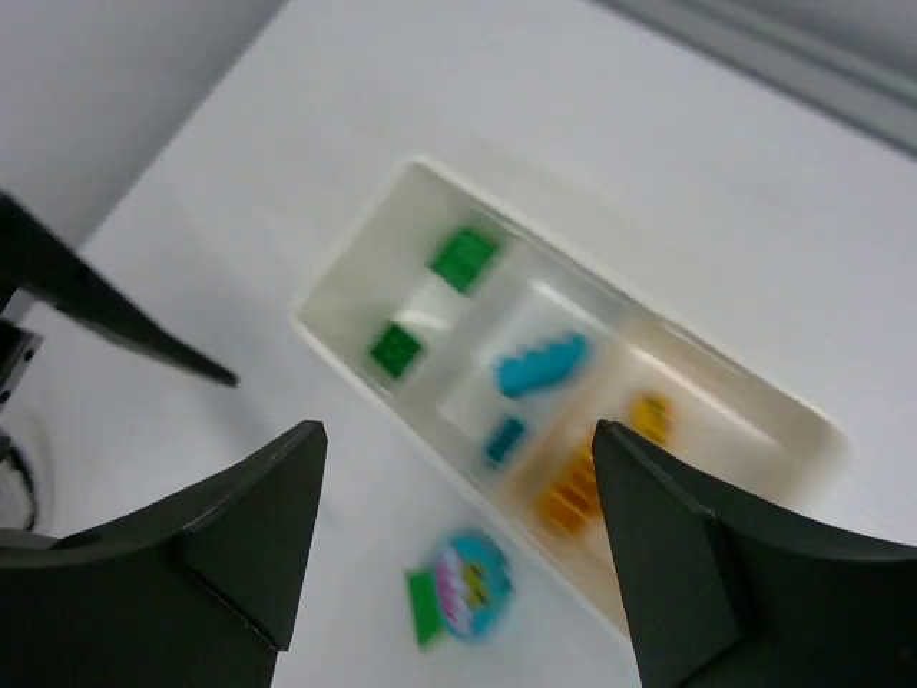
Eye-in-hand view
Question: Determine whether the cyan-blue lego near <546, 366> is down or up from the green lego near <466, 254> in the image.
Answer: Down

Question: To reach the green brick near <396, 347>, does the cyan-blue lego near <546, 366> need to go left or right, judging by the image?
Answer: Left

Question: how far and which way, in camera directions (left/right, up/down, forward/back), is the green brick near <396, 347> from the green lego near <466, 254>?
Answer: 5.1 centimeters left, then 7.0 centimeters down, then 1.0 centimeters back

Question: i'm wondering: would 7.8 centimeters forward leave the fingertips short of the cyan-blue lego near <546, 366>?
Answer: Yes

